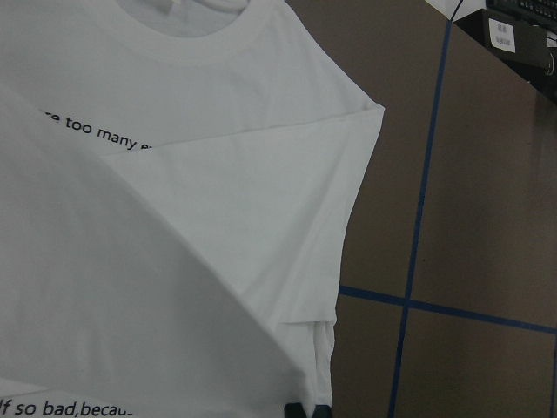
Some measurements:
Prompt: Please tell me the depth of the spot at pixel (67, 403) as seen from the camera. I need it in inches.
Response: 8.9 inches.

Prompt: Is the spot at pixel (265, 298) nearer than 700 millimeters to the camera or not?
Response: Yes.

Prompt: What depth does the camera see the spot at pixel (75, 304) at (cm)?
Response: 22.2 centimeters.

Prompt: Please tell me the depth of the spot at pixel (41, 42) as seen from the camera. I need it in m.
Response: 0.240 meters.

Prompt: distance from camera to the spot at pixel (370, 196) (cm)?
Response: 41.2 centimeters.

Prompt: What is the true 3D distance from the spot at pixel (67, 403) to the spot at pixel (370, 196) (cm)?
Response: 30.7 centimeters.

